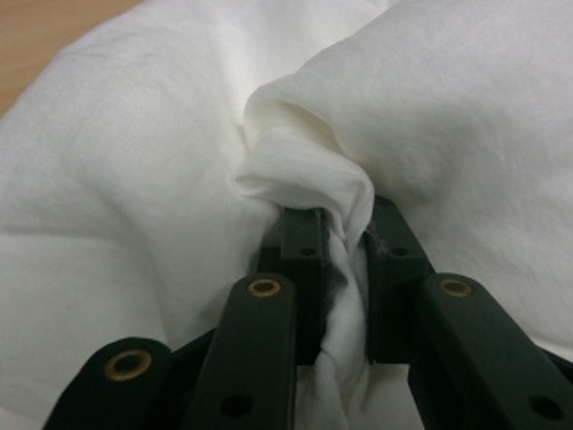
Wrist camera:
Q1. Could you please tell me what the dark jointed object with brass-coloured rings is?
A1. It is the robot's gripper, or a hand-held one.

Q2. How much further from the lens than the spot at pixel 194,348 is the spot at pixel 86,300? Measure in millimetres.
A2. around 34mm

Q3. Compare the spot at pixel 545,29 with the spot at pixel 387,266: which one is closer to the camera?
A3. the spot at pixel 387,266

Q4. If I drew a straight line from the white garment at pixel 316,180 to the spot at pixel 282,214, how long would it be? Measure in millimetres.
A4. around 14mm

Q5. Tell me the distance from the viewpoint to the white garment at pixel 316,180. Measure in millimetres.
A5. around 100mm

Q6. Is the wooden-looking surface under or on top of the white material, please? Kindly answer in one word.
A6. Under

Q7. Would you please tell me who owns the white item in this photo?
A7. I can't tell who owns it from the photo.

